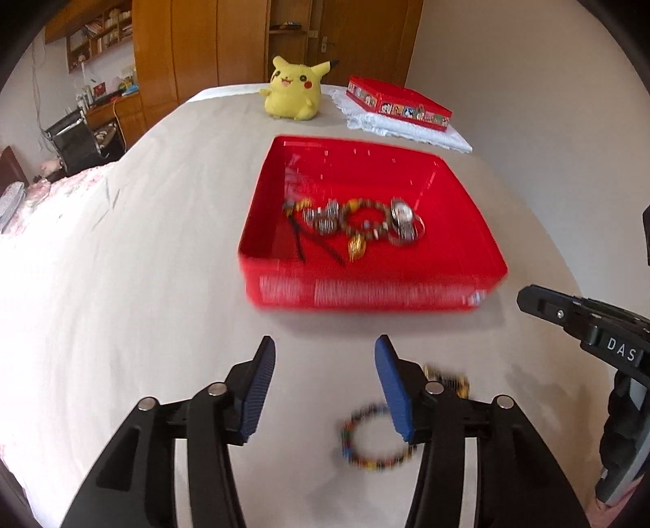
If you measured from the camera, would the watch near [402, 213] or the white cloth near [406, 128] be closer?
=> The watch
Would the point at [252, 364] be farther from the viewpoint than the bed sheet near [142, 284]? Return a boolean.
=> False
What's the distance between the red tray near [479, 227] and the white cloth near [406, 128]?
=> Roughly 386mm
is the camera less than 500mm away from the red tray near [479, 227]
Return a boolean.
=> True
